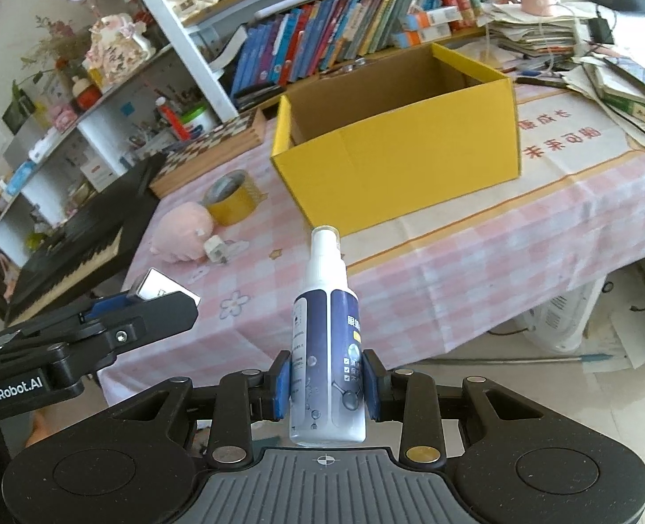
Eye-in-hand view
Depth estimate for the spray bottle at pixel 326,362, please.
12.2 centimetres
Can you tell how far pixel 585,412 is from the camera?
64.7 centimetres
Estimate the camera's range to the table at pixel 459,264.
29.6 centimetres
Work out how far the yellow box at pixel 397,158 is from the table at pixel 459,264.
11.5 centimetres
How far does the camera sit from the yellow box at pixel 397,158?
29.1 centimetres
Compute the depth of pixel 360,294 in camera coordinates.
31.3 centimetres
